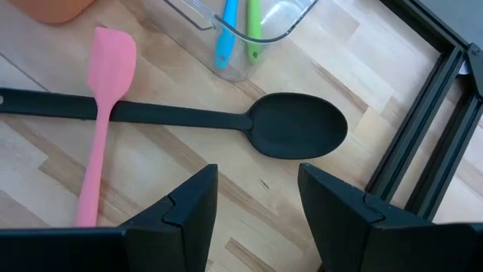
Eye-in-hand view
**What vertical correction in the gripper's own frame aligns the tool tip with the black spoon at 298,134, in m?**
The gripper should go 0.035 m down.

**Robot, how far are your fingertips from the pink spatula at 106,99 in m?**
The pink spatula at 106,99 is 0.177 m away.

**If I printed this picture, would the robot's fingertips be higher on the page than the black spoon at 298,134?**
No.

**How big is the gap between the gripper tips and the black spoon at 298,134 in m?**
Roughly 0.160 m.

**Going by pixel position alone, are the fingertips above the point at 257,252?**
Yes.

